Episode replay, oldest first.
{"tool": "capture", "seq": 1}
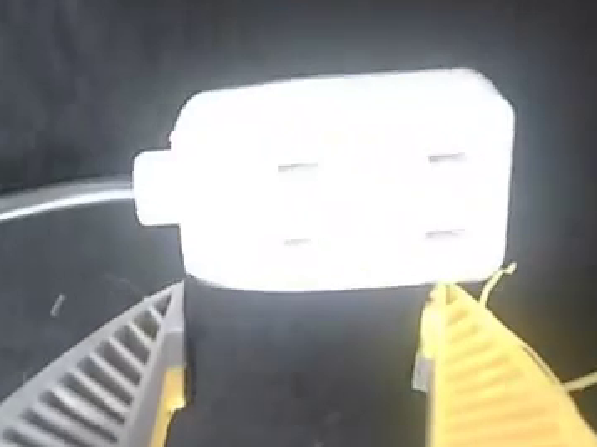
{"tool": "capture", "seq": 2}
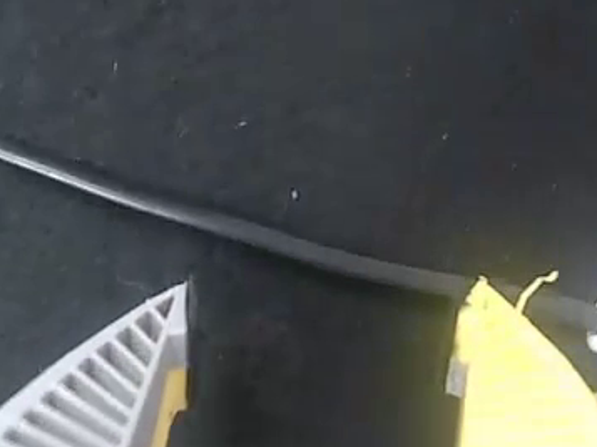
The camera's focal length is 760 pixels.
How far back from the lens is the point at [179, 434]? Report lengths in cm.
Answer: 14.3
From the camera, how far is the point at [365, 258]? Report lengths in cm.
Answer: 15.3
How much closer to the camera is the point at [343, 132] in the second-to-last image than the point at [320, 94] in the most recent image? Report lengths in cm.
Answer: 4.7
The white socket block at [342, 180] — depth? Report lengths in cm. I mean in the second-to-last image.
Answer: 11.1
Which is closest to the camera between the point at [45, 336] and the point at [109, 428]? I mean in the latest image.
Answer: point at [109, 428]
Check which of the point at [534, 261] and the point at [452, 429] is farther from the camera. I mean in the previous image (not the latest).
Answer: point at [534, 261]
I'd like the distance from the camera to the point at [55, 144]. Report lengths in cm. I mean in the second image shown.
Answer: 14.5
